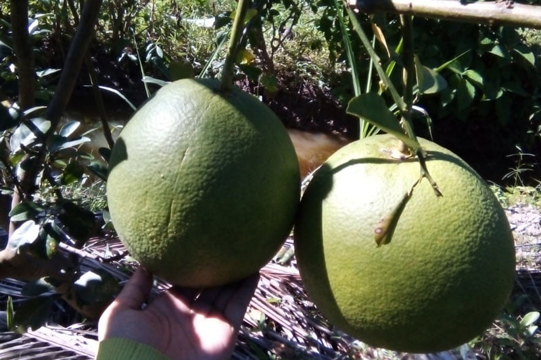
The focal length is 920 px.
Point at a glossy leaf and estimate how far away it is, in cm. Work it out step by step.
Position in the image: (379, 116)
Endpoints: (354, 97), (420, 146)
Size in pixels = sqrt((420 - 354)^2 + (146 - 97)^2) = 82 px
Actual size ≈ 6.5 cm
Depth = focal length * actual size / size in pixels = 920 * 6.5 / 82 = 72.9 cm
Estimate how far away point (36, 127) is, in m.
0.994
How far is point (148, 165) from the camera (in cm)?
79.1
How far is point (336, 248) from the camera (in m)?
0.779
